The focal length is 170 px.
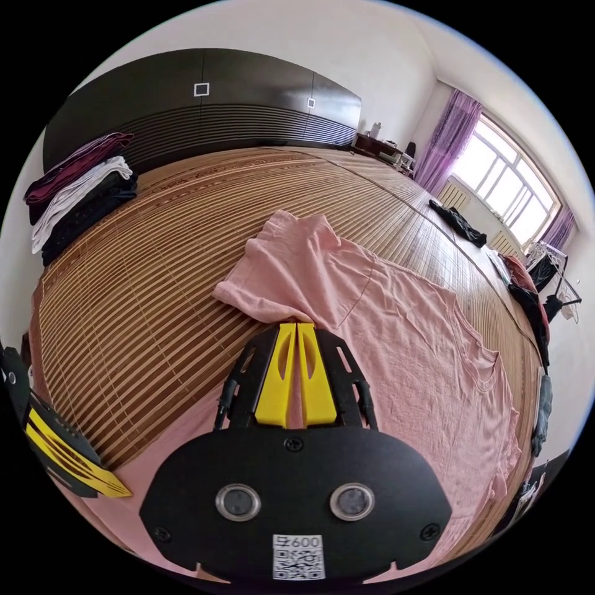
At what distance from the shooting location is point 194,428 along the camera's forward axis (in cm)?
11.8

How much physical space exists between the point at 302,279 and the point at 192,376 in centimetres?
16.6

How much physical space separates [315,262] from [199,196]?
30.0cm

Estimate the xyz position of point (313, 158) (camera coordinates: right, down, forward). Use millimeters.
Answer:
(66, -615, 581)

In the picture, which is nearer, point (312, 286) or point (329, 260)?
point (312, 286)

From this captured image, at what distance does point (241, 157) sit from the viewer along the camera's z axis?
1.562ft

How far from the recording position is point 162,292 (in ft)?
0.594

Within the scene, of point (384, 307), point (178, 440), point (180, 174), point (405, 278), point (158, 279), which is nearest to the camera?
point (178, 440)

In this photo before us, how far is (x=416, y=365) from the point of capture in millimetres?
198

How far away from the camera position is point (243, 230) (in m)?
0.261

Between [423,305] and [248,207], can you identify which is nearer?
[423,305]

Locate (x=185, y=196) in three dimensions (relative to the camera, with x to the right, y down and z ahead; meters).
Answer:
(-0.244, -0.233, 0.288)

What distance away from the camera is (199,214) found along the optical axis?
0.868ft

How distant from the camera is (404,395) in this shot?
17.5cm

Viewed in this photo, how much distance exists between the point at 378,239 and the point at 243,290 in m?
0.298

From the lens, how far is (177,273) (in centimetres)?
19.9

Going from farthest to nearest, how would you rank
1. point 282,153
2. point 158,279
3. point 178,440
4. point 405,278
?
point 282,153 → point 405,278 → point 158,279 → point 178,440

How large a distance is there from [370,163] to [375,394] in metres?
1.396

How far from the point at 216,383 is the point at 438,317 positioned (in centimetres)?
34.8

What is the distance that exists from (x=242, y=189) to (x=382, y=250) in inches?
12.98

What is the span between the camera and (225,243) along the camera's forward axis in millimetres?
239

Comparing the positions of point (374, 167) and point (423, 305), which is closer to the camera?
point (423, 305)

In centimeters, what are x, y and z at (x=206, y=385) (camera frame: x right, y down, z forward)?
(-8.8, 7.7, 14.4)
